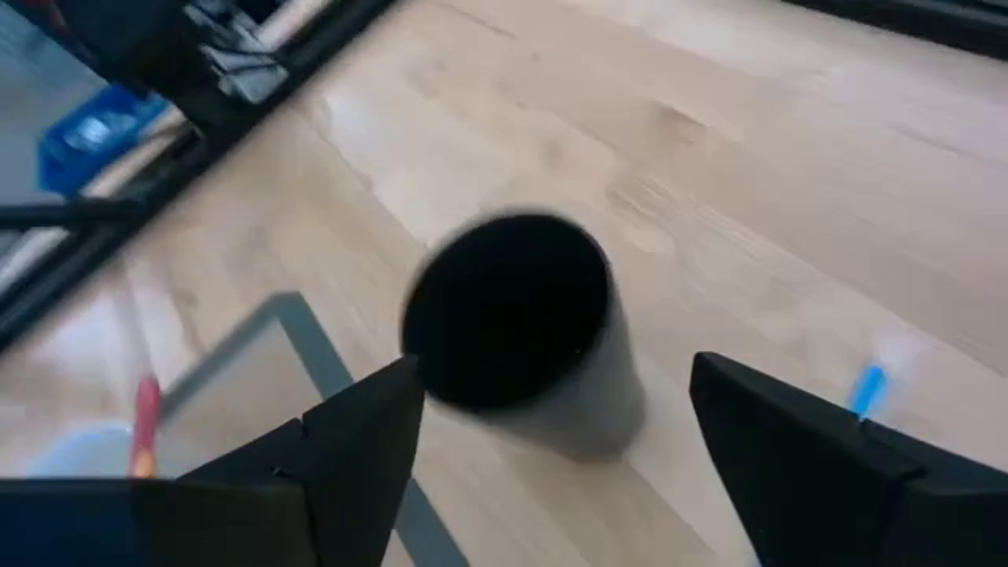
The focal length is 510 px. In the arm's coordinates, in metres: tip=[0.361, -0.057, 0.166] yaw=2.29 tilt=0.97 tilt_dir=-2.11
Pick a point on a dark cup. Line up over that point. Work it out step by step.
Dark cup: pixel (515, 340)
Where the gripper would land: (674, 495)
Error right in the image ≈ -0.048 m
Error up in the image ≈ 0.057 m
Image right, in the arm's axes = (cos(yaw), sin(yaw)) = (cos(2.29), sin(2.29)) = (-0.659, 0.752)
Image up, in the arm's axes = (-sin(yaw), cos(yaw)) = (-0.752, -0.659)
Move = error right * image right + error up * image up = -0.048 * (-0.659, 0.752) + 0.057 * (-0.752, -0.659) = (-0.011, -0.074) m
Target = tip + move = (0.361, -0.057) + (-0.011, -0.074) = (0.350, -0.131) m
Length of the move = sqrt((-0.011)^2 + (-0.074)^2) = 0.075 m
Lined up already (within 0.02 m)? 0.075 >= 0.02, so no
